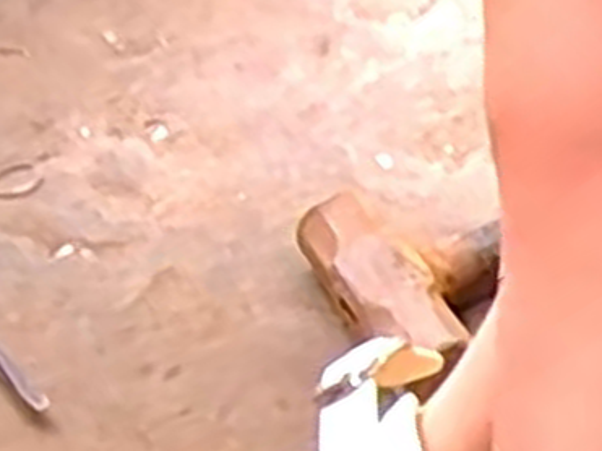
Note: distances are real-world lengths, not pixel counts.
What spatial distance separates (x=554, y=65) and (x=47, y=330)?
13.74 inches

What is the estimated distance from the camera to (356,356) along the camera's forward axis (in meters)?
0.436

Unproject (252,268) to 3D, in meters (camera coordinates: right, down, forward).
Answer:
(-0.022, 0.020, 0.592)

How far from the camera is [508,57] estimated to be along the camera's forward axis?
0.299m

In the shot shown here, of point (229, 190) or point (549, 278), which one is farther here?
point (229, 190)

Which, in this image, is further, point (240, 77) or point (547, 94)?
point (240, 77)

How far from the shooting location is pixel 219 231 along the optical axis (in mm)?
610

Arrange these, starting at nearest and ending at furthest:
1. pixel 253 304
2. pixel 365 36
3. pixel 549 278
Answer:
pixel 549 278
pixel 253 304
pixel 365 36

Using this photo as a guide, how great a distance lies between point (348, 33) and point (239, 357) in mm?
231

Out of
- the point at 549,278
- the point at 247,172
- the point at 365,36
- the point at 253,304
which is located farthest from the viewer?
the point at 365,36

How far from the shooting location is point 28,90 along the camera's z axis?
711mm

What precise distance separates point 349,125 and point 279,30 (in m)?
0.100

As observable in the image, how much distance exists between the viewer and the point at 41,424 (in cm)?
54.0

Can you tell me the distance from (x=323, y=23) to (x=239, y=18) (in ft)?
0.165

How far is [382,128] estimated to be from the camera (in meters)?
0.645

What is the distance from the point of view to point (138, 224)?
2.034 feet

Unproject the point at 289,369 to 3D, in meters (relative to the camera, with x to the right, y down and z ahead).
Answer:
(-0.005, 0.060, 0.544)

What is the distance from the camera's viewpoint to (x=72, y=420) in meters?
0.542

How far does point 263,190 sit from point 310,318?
0.285 feet

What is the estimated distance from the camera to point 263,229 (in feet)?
1.994

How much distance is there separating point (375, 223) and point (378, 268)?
31 millimetres

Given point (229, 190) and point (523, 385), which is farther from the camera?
point (229, 190)

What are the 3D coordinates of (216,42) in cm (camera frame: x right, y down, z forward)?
(-4.7, -10.2, 72.0)
